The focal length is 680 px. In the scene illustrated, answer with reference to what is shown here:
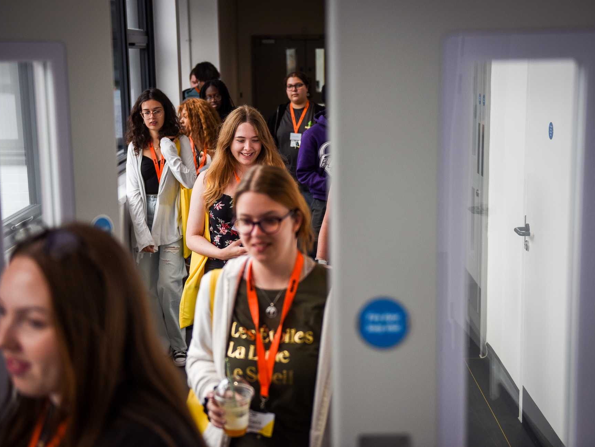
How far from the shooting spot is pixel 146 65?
7322 mm

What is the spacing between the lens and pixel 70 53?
187 cm

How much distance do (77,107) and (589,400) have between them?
1.57 m

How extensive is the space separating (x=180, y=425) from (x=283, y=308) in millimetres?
773

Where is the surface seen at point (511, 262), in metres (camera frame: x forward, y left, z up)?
(3.84, -1.20, -0.22)

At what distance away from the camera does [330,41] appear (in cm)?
153

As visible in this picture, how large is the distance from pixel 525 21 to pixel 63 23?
1.18m

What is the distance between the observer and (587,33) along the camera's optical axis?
5.13 feet

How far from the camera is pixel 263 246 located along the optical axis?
2052 mm

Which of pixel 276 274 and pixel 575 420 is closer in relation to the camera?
pixel 575 420

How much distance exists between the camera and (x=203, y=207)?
11.2ft

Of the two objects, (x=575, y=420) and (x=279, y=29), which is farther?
(x=279, y=29)

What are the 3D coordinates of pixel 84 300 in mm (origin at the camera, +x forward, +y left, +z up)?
(1279, 400, -143)

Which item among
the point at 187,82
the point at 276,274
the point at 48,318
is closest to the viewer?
the point at 48,318

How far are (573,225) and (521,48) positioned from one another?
0.44 metres

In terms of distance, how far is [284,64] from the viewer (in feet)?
38.2

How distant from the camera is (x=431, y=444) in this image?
168 centimetres

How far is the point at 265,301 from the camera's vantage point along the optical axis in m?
2.07

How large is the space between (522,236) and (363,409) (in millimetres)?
2229

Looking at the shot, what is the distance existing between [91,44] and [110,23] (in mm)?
110

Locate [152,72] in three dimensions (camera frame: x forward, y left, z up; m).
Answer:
(7.40, 1.57, 1.64)

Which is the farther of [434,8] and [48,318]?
[434,8]

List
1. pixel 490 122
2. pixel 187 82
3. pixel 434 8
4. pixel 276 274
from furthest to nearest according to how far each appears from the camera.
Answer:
pixel 187 82 → pixel 490 122 → pixel 276 274 → pixel 434 8
